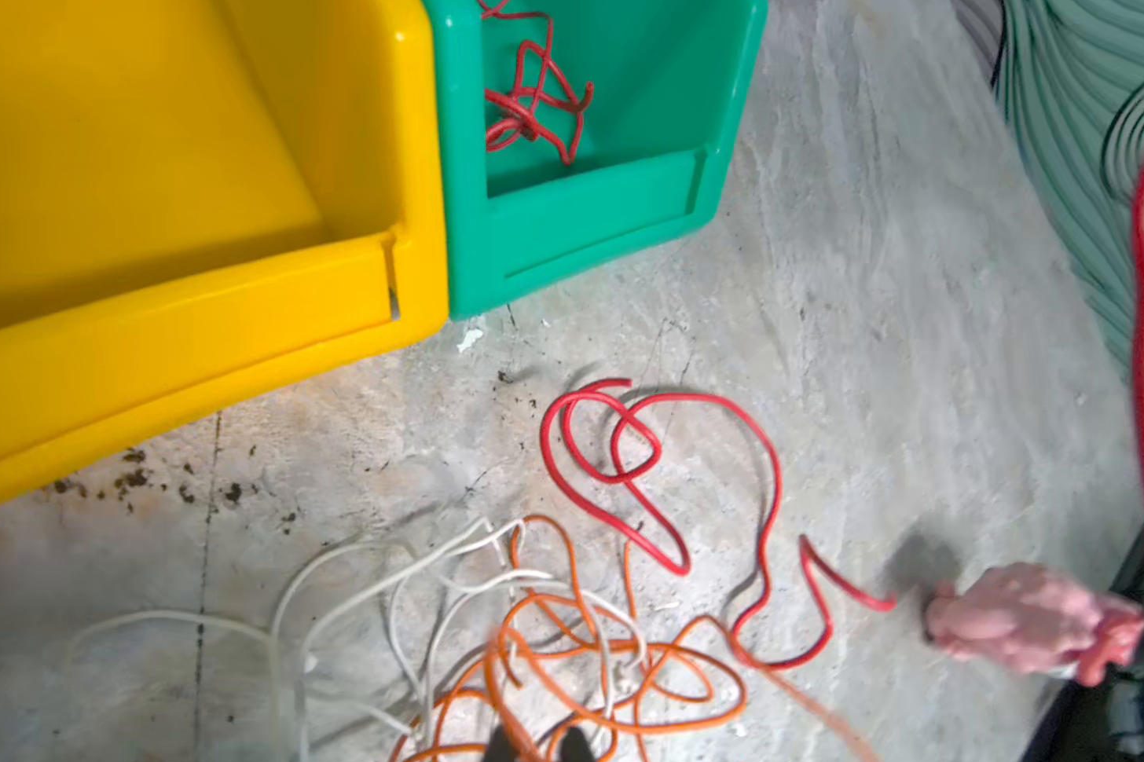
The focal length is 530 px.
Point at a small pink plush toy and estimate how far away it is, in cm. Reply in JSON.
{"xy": [1029, 617], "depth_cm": 21.4}
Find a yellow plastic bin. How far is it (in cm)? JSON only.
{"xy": [118, 218], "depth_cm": 14.2}
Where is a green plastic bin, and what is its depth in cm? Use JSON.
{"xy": [658, 25], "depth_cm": 18.3}
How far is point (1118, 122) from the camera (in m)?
0.434
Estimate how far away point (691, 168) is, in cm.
18.7
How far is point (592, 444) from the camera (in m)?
0.197
